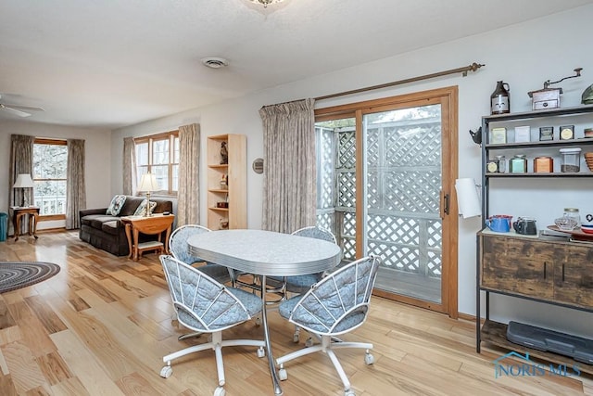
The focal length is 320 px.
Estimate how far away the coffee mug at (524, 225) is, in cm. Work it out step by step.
Opposite edges: (512, 226), (536, 226)
Actual span ≈ 16.1 cm
Span in pixels = 536 - 512 = 24 px
Distance from the camera = focal length × actual span / span in pixels = 320 × 16.1 / 24 = 214.7 cm
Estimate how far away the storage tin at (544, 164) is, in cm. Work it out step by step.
Opposite edges: (533, 164), (553, 164)
Actual span ≈ 13.5 cm
Span in pixels = 553 - 533 = 20 px
Distance from the camera = focal length × actual span / span in pixels = 320 × 13.5 / 20 = 216.0 cm
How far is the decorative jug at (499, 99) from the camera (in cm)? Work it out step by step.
Opposite edges: (499, 80), (500, 114)
Actual span ≈ 24.4 cm
Span in pixels = √((500 - 499)² + (114 - 80)²) = 34 px
Distance from the camera = focal length × actual span / span in pixels = 320 × 24.4 / 34 = 229.6 cm
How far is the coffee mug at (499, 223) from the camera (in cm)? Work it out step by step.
Opposite edges: (485, 223), (511, 223)
Actual span ≈ 17.8 cm
Span in pixels = 511 - 485 = 26 px
Distance from the camera = focal length × actual span / span in pixels = 320 × 17.8 / 26 = 219.1 cm
